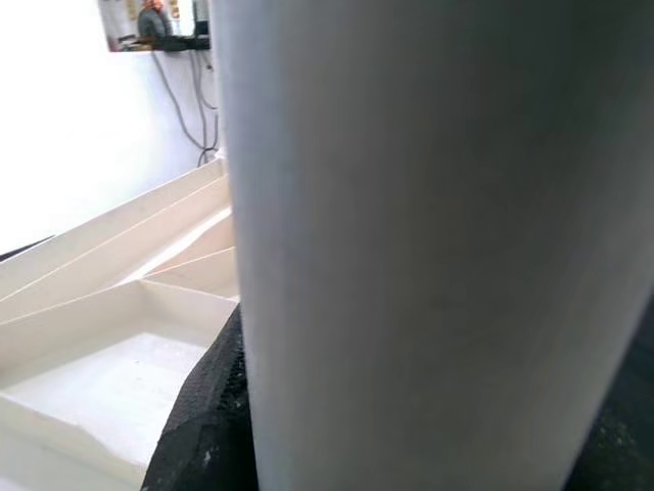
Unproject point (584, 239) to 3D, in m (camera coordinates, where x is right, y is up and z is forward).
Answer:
(0.029, 0.000, 0.046)

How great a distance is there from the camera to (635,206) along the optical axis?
46mm

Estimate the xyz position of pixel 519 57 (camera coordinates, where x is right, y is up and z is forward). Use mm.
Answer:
(18, 17, 38)

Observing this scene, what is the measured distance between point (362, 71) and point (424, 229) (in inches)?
0.70

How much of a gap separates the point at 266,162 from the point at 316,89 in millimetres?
10

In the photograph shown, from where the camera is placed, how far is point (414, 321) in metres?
0.05

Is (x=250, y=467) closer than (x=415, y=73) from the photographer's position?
No

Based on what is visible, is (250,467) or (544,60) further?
(250,467)

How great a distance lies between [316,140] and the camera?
0.04 metres

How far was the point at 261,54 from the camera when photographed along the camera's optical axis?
0.04 metres

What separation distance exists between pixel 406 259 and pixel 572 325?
0.02m

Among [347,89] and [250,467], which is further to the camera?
[250,467]

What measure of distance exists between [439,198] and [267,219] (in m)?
0.02

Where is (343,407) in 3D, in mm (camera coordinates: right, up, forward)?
(2, -23, 56)

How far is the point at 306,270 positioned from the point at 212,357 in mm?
31

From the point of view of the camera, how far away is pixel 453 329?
5.0cm

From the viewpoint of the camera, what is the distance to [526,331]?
50 millimetres

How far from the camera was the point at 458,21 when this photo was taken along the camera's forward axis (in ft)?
0.12

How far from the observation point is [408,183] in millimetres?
44

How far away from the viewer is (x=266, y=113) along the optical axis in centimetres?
4.5

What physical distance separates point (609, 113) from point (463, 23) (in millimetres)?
18
